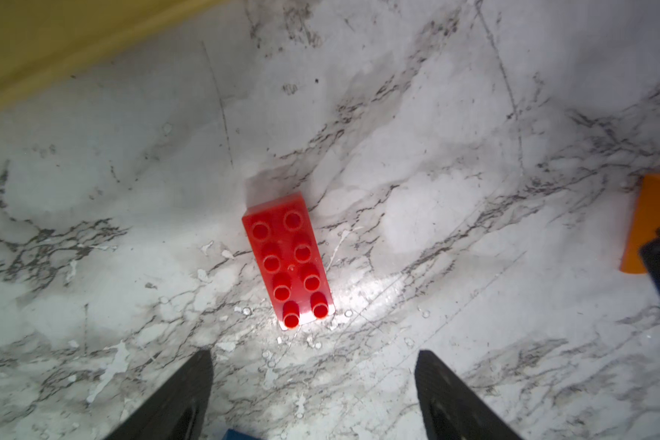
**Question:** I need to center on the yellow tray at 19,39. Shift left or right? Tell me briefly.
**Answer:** With respect to the fingers, the yellow tray at 19,39 is located on the left.

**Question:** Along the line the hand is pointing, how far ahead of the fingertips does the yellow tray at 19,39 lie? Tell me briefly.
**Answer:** To be level with the yellow tray at 19,39, the gripper must still advance 5.8 centimeters.

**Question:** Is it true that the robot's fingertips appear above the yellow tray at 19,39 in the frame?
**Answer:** No.

